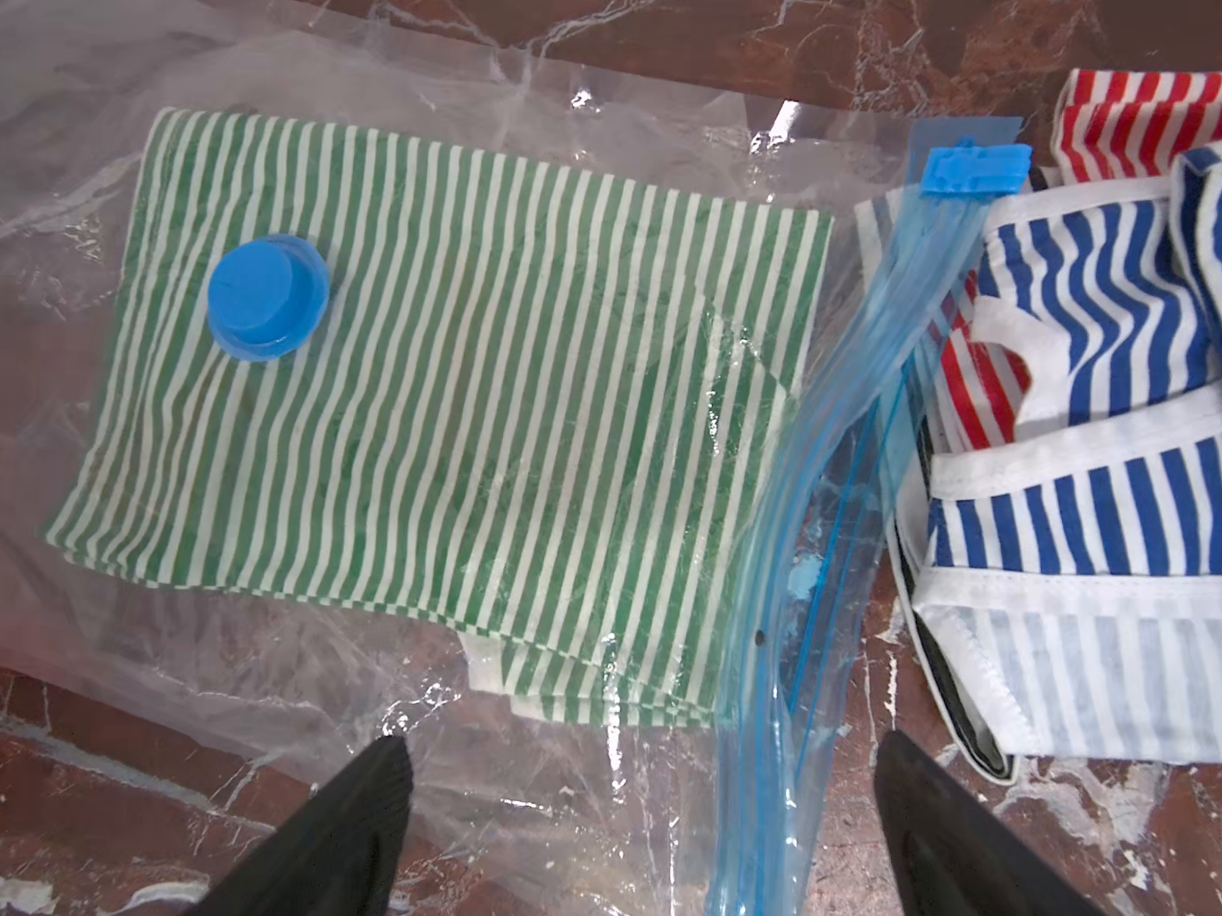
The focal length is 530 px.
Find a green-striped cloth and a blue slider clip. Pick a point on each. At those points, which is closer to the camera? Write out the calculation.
Green-striped cloth: pixel (496, 463), depth ≈ 21.7 cm
Blue slider clip: pixel (965, 170), depth ≈ 18.0 cm
Depths: 18.0 < 21.7
Closer: blue slider clip
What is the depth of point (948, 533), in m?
0.171
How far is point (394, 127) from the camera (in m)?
0.238
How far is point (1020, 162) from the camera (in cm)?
17.4
